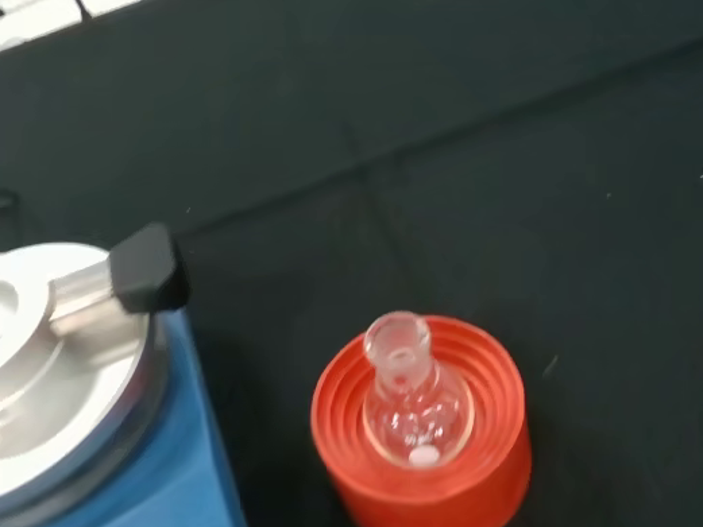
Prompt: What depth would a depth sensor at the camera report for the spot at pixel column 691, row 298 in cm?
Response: 43

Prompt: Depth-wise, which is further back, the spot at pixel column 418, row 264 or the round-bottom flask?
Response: spot at pixel column 418, row 264

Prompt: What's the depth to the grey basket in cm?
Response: Not in view.

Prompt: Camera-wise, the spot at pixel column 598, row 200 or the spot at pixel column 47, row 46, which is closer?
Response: spot at pixel column 598, row 200

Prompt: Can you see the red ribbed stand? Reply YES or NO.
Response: YES.

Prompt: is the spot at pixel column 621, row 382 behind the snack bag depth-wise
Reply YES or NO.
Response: No snack bag in view.

